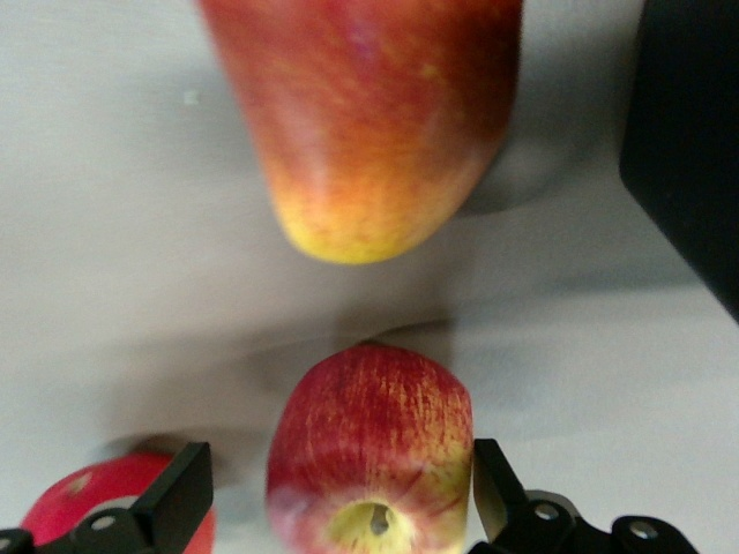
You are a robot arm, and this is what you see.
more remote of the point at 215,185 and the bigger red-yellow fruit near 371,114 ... The point at 215,185.
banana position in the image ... Can't see any banana.
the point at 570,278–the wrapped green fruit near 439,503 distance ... Not in this picture.
